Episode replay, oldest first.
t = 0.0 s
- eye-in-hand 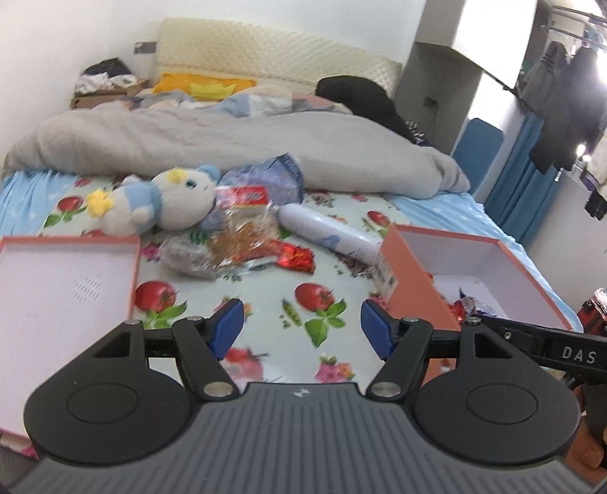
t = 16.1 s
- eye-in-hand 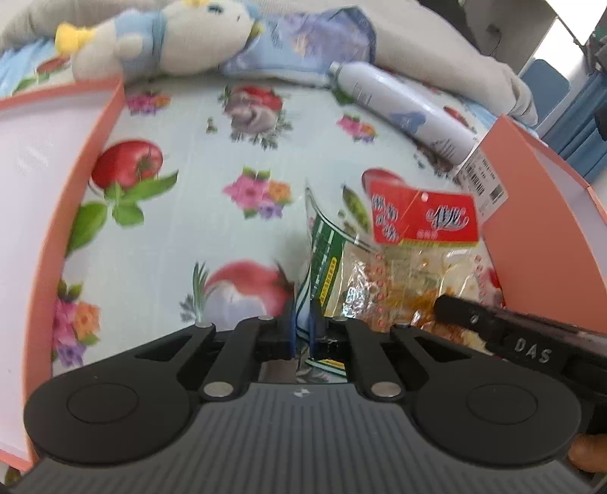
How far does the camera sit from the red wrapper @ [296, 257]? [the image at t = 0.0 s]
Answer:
approximately 51.8 cm
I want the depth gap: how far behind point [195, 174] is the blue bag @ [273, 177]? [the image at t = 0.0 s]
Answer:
approximately 10.4 cm
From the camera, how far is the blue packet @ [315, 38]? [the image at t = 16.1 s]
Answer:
approximately 33.7 cm
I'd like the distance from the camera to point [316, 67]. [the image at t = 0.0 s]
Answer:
approximately 178.3 cm
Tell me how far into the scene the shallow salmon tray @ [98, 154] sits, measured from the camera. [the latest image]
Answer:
approximately 20.0 cm
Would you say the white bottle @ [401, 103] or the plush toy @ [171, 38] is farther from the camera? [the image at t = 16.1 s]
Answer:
the white bottle
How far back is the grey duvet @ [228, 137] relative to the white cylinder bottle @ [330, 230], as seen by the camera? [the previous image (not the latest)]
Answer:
approximately 20.0 cm
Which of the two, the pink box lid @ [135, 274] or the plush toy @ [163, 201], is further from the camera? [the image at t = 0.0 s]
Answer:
the plush toy
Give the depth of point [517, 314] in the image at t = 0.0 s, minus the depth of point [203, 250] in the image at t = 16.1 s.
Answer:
30.3 cm
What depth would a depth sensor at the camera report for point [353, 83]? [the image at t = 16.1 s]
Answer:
approximately 35.0 cm
